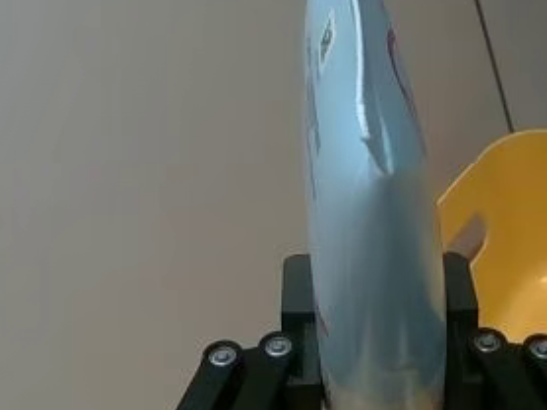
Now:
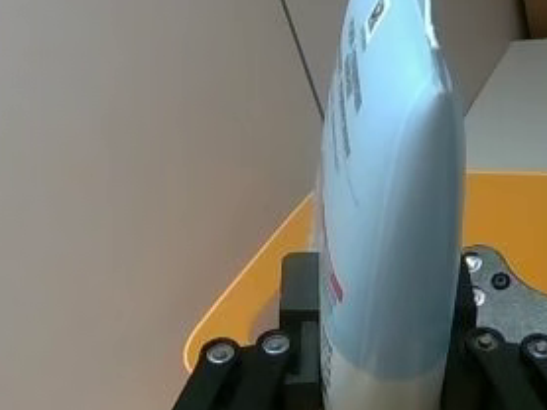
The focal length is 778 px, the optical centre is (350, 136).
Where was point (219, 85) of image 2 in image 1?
[402, 39]
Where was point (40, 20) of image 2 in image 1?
out of view
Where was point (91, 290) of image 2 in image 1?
[284, 226]
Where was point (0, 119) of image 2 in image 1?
[216, 58]
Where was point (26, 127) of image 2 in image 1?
[237, 67]
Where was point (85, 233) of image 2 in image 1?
[282, 172]
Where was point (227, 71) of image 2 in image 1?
[410, 26]
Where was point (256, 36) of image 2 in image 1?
out of view
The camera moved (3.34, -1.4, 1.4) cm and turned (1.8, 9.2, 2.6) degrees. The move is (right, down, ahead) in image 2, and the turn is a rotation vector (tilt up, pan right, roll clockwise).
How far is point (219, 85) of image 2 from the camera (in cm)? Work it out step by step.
Match in image 1: (402, 39)
Lens distortion: small
Without the rotation = (402, 39) rotated by (-1.8, -9.2, -2.6) degrees = (273, 64)
Parallax in x = 273 − 219 = 54 px
Pixels from centre = 273 − 350 = -77 px
Depth = (focal length × move right − pixels from centre × move ahead) / parallax = (778 × 3.34 − (-77) × 1.4) / 54 = (2598.52 − (-107.8)) / 54 = 2706.32 / 54 = 50.1 cm
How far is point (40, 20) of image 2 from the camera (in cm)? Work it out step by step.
Match in image 1: out of view, so can't triangulate
Depth ≈ 38.2 cm
